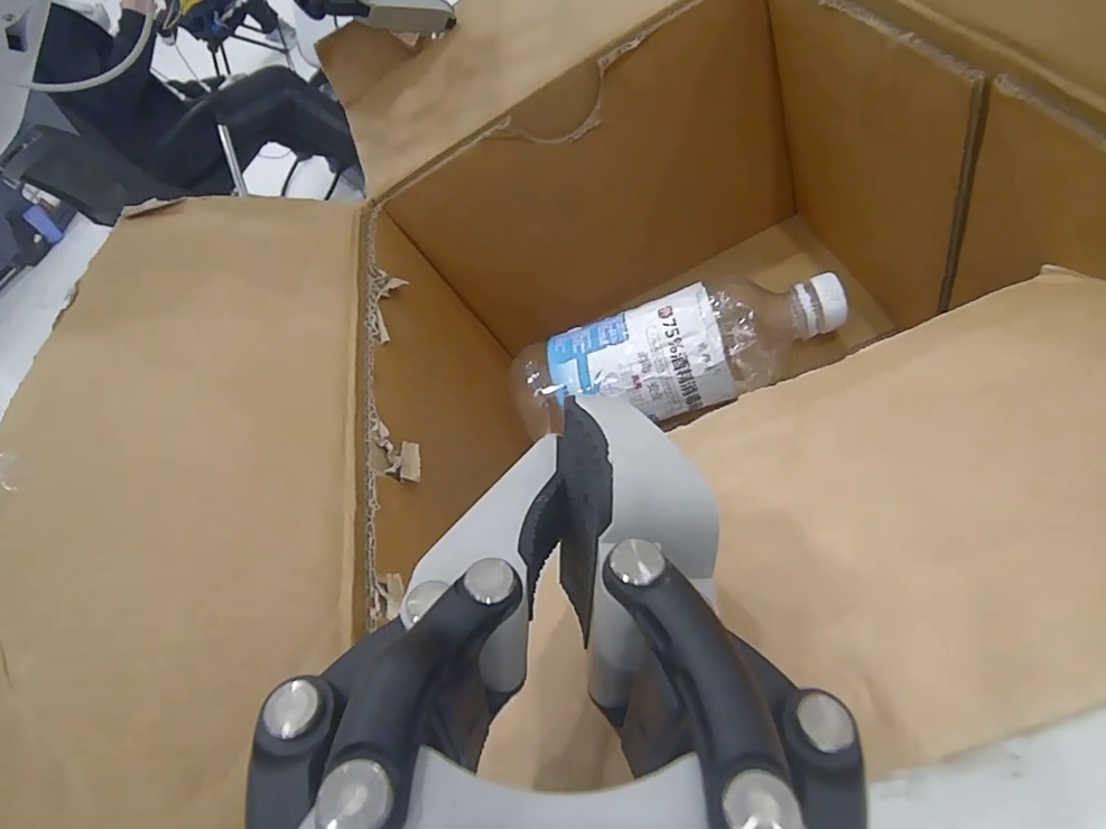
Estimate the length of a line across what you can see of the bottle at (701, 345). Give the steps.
Physical size ≈ 18.4 cm
Edge pixels: (520, 414), (844, 292)
Size in the image = √((844 - 520)² + (414 - 292)²) = 346 px
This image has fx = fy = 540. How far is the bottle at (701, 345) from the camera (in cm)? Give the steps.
Distance = focal length · physical size / size in the image = 540 · 18.4 / 346 = 28.7 cm
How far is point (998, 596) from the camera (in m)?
0.092
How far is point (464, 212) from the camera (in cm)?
30.1
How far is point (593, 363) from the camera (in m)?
0.283
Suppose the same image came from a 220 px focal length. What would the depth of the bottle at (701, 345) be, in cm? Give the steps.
Distance = focal length · physical size / size in the image = 220 · 18.4 / 346 = 11.7 cm
